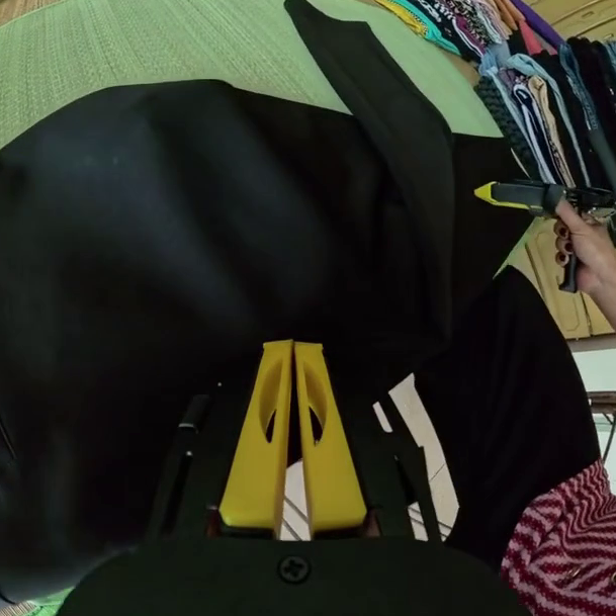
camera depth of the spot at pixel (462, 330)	29.4 centimeters
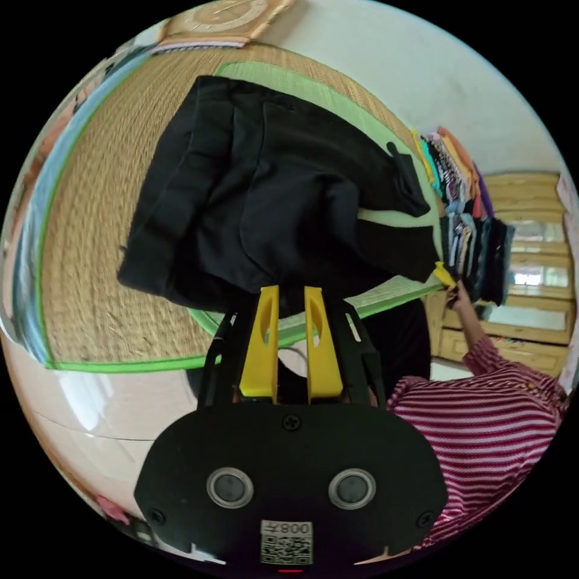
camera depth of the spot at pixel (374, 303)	32.2 centimeters
